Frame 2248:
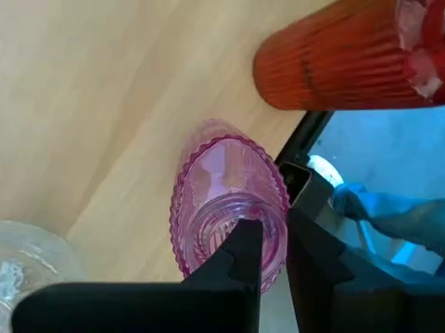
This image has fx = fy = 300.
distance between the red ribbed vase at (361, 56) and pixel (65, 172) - 16 centimeters
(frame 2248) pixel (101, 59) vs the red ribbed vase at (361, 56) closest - the red ribbed vase at (361, 56)
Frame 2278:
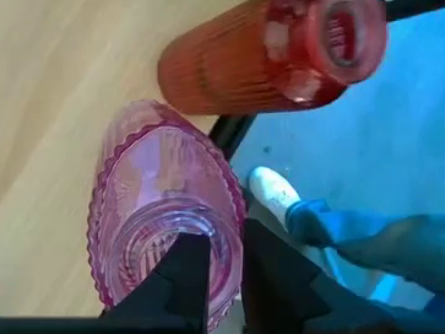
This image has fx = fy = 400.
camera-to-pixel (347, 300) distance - 7 centimeters
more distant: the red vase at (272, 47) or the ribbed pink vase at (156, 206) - the red vase
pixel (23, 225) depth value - 22 centimeters
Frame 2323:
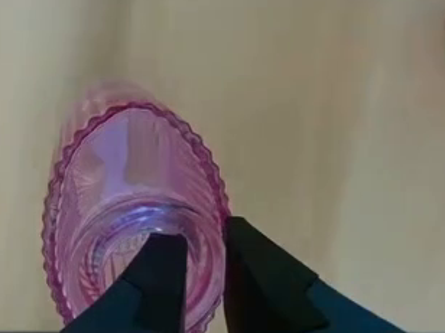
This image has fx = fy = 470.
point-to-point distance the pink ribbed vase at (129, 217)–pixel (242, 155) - 11 centimeters
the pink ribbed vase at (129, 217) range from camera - 10 centimeters
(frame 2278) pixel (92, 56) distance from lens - 22 centimeters
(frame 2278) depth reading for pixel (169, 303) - 6 centimeters
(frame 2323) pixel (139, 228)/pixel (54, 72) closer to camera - pixel (139, 228)
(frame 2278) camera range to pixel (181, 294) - 6 centimeters
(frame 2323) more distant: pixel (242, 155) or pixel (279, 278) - pixel (242, 155)
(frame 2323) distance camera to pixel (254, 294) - 7 centimeters
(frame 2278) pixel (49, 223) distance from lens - 22 centimeters
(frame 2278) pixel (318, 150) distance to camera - 145 centimeters
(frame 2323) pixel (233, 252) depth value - 9 centimeters
